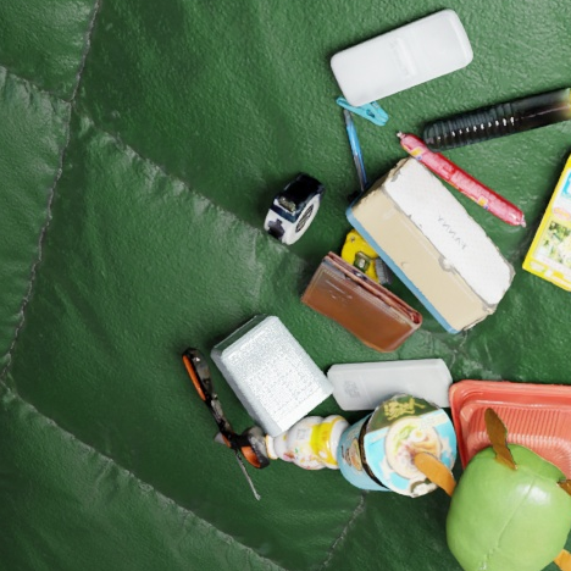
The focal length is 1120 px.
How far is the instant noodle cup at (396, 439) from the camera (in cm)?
125.2
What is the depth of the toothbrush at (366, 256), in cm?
113.7
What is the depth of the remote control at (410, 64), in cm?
104.8
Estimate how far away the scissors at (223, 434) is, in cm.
133.3
